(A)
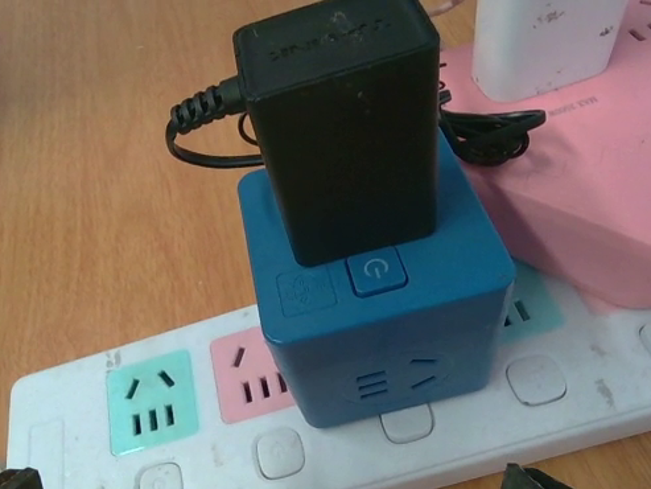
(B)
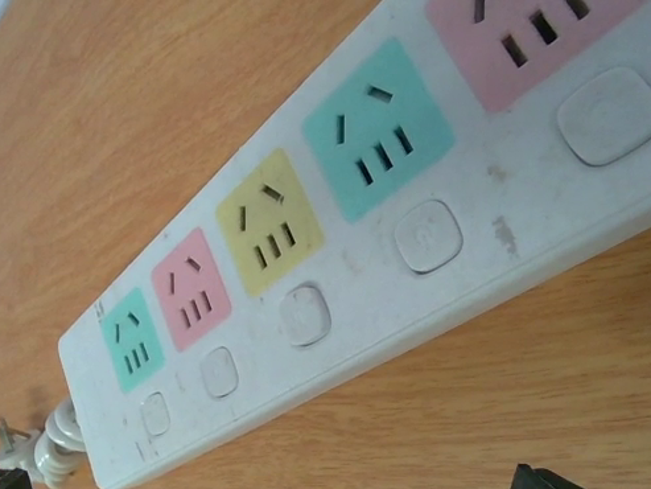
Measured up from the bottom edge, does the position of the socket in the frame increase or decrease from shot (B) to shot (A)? decrease
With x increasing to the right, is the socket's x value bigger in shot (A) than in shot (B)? no
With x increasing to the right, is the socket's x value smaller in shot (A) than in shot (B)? yes
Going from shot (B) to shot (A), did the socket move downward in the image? yes
